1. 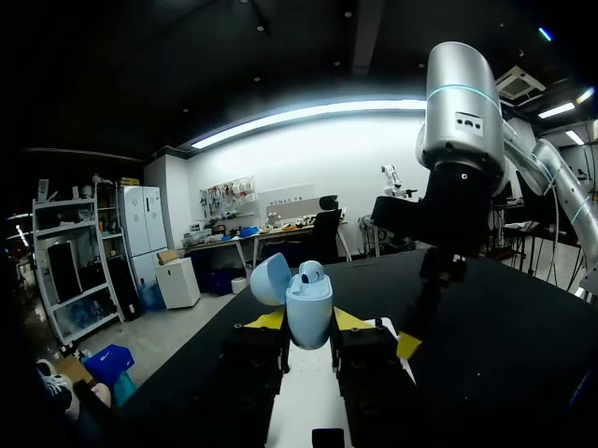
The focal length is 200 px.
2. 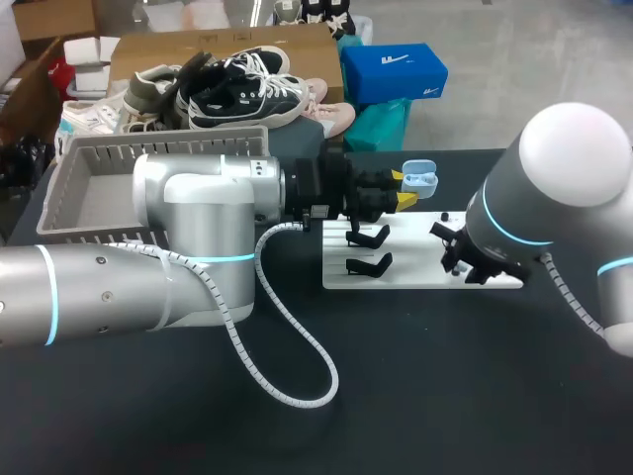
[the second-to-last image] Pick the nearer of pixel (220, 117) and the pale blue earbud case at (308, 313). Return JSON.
{"estimate": "pale blue earbud case at (308, 313)"}
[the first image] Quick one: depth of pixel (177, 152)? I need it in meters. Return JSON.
{"estimate_m": 2.92}
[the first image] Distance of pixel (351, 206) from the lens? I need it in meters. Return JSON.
{"estimate_m": 2.98}
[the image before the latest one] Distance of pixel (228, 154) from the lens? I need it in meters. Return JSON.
{"estimate_m": 3.13}
